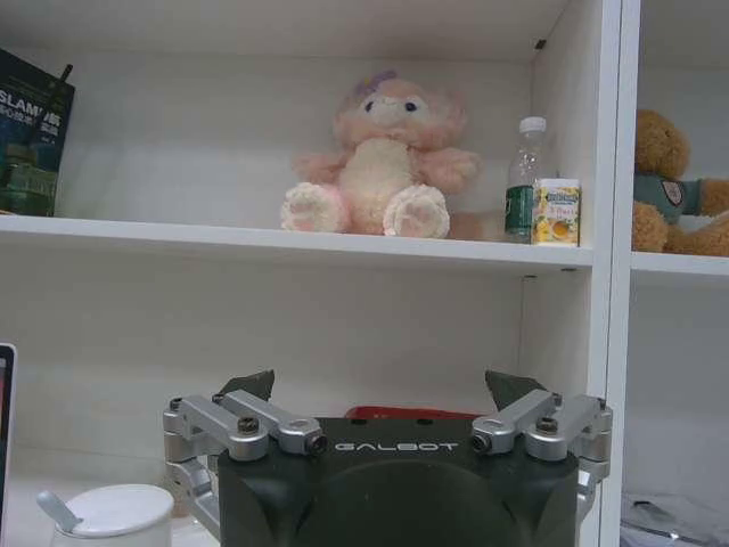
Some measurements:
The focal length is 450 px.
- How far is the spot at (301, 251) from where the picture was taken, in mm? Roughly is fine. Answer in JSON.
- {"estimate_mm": 502}
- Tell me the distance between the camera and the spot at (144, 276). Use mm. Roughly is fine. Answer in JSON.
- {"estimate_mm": 722}
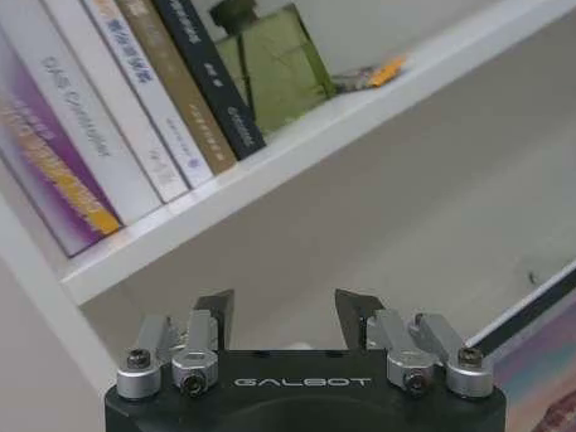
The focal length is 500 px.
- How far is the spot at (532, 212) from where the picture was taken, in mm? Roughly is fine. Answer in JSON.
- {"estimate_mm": 688}
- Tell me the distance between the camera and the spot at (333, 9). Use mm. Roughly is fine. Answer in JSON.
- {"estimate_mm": 557}
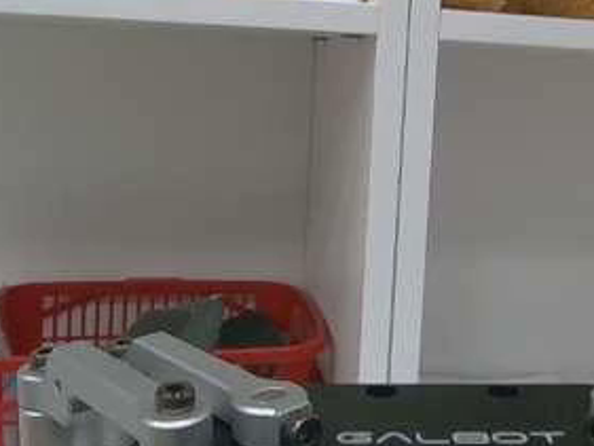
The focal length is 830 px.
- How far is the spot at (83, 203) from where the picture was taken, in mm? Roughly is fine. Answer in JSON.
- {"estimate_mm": 709}
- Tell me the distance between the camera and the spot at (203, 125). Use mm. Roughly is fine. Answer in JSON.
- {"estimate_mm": 708}
